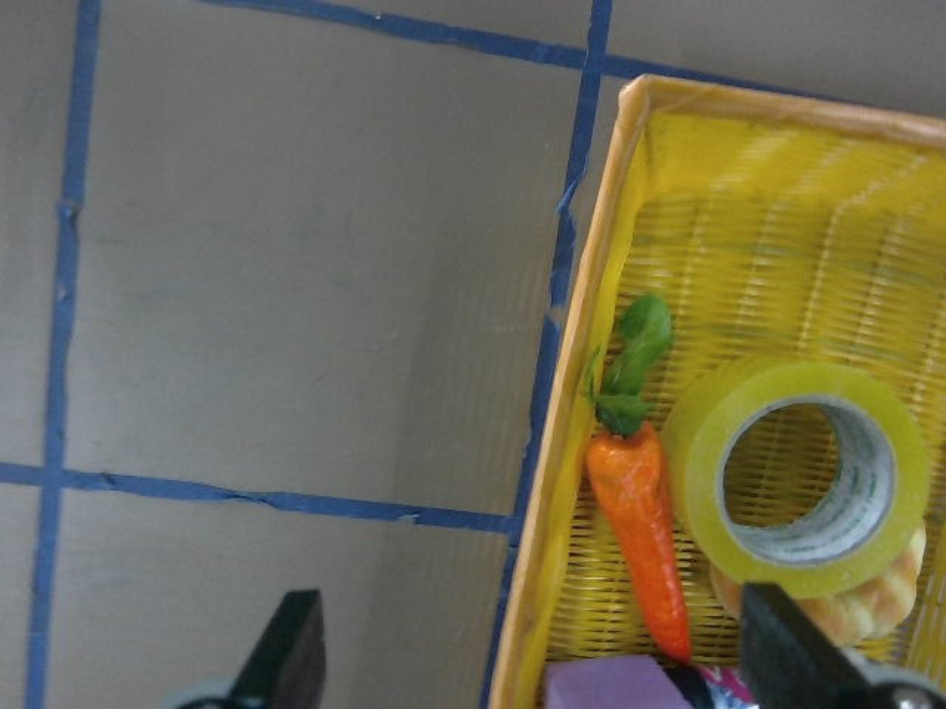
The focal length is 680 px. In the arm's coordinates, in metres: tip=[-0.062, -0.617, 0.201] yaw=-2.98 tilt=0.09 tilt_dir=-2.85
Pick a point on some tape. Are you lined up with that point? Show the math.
Tape: at (819, 554)
Spot straight below the gripper: (466, 438)
Gap right in the picture ≈ 0.161 m
Gap up in the picture ≈ -0.049 m
Picture right, in the arm's axes = (cos(yaw), sin(yaw)) = (cos(-2.98), sin(-2.98)) = (-0.987, -0.161)
Picture up, in the arm's axes = (-sin(yaw), cos(yaw)) = (0.161, -0.987)
Move = gap right × picture right + gap up × picture up = 0.161 × (-0.987, -0.161) + (-0.049) × (0.161, -0.987) = (-0.167, 0.022) m
Goal = tip + move = (-0.062, -0.617) + (-0.167, 0.022) = (-0.229, -0.595) m
Length of the move = √((-0.167)² + 0.022²) = 0.168 m
Lined up (within 0.02 m)? 0.168 ≥ 0.02, so no
